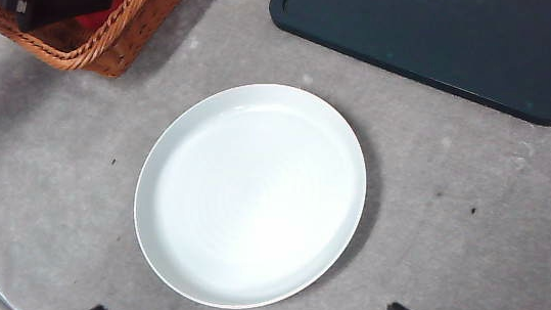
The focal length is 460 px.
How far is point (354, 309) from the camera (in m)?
0.317
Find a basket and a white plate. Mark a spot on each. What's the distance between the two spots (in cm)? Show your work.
Basket: pixel (106, 50), depth ≈ 41.6 cm
White plate: pixel (251, 186), depth ≈ 37.0 cm
Difference in the image plane ≈ 18.0 cm
Depth difference = 41.6 - 37.0 = 4.6 cm
Total distance = √(difference in the image plane² + depth difference²) = √(18.0² + 4.6²) = 18.6 cm
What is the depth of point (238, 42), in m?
0.432
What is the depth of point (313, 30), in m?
0.401
